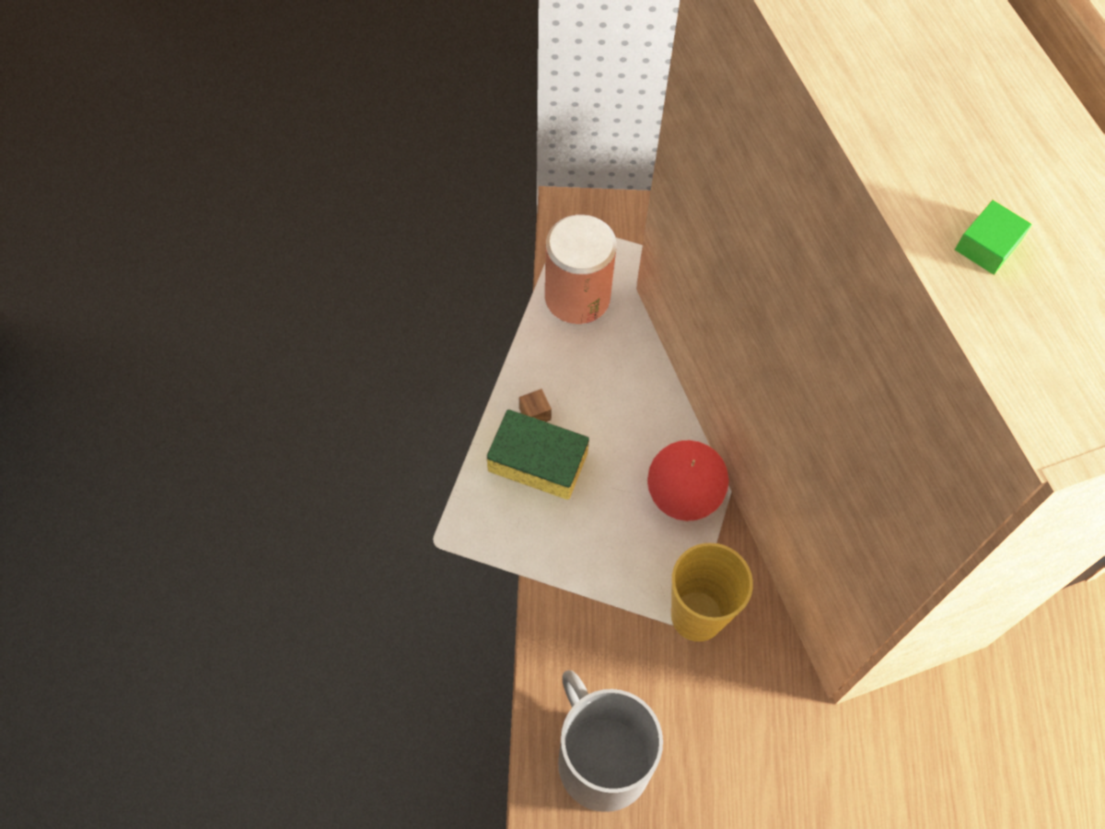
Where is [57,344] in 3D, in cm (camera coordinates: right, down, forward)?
(-88.8, -12.5, 212.0)

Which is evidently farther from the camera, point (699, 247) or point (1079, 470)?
point (699, 247)

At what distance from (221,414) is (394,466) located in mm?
322

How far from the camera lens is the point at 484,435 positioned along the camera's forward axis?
1.252 metres

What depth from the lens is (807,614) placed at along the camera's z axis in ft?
3.671

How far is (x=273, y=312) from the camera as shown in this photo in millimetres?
2158

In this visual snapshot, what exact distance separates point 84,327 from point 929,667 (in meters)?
1.618

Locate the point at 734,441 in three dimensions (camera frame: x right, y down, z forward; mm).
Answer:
(180, 27, 1168)

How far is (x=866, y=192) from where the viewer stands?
2.478 feet

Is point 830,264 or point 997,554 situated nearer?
point 997,554

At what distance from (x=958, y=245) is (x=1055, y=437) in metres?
0.134

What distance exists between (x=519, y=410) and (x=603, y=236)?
0.671 feet

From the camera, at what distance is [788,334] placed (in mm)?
950

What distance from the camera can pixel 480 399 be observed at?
6.848 ft

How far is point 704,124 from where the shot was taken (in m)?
0.984

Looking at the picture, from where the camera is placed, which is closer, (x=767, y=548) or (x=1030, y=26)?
(x=1030, y=26)

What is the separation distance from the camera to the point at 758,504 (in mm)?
1157
